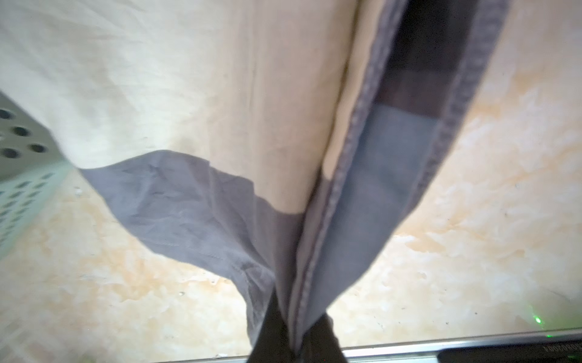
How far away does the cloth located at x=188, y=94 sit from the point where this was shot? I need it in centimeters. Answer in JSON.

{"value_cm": 13.9}

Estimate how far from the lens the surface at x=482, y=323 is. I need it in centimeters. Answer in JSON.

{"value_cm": 19.4}

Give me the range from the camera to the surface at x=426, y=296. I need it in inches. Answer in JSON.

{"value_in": 7.1}

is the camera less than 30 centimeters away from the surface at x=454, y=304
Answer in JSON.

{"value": true}

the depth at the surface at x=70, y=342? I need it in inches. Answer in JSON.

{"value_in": 12.3}

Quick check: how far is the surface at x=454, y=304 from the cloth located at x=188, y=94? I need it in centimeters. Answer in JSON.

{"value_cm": 26.8}

